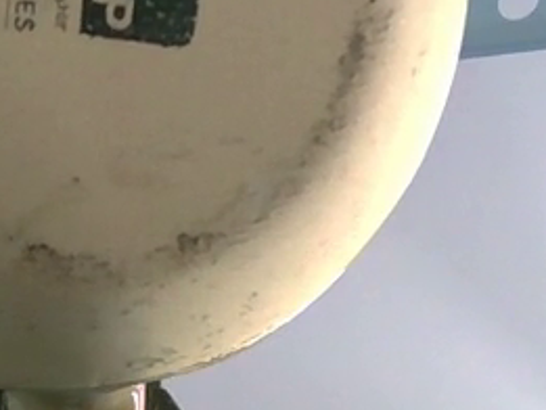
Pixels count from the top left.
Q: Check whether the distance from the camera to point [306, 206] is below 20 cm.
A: yes
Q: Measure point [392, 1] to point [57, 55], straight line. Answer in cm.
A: 3
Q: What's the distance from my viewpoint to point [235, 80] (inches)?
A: 3
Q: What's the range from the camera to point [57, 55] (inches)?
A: 3
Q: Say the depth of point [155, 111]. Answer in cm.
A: 9
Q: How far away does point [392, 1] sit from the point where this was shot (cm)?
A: 9
